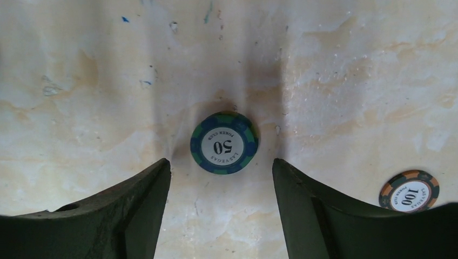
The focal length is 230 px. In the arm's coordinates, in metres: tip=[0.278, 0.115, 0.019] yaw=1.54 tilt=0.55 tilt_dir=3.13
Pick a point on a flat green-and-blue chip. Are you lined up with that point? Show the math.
Flat green-and-blue chip: pixel (224, 142)
Where the gripper would land: (223, 163)
Gap right in the image ≈ 0.001 m
Gap up in the image ≈ 0.014 m
Image right, in the arm's axes = (cos(yaw), sin(yaw)) = (cos(1.54), sin(1.54)) = (0.031, 1.000)
Image up, in the arm's axes = (-sin(yaw), cos(yaw)) = (-1.000, 0.031)
Move = gap right * image right + gap up * image up = 0.001 * (0.031, 1.000) + 0.014 * (-1.000, 0.031) = (-0.014, 0.001) m
Target = tip + move = (0.278, 0.115) + (-0.014, 0.001) = (0.264, 0.116) m
Distance to move = sqrt((-0.014)^2 + 0.001^2) = 0.014 m
Lined up (within 0.02 m)? 0.014 < 0.02, so yes
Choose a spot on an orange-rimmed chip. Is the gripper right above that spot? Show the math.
Orange-rimmed chip: pixel (409, 191)
Where the gripper would land: (223, 163)
Gap right in the image ≈ 0.132 m
Gap up in the image ≈ -0.025 m
Image right, in the arm's axes = (cos(yaw), sin(yaw)) = (cos(1.54), sin(1.54)) = (0.031, 1.000)
Image up, in the arm's axes = (-sin(yaw), cos(yaw)) = (-1.000, 0.031)
Move = gap right * image right + gap up * image up = 0.132 * (0.031, 1.000) + (-0.025) * (-1.000, 0.031) = (0.029, 0.131) m
Target = tip + move = (0.278, 0.115) + (0.029, 0.131) = (0.307, 0.246) m
Distance to move = sqrt(0.029^2 + 0.131^2) = 0.134 m
Lined up (within 0.02 m)? 0.134 >= 0.02, so no
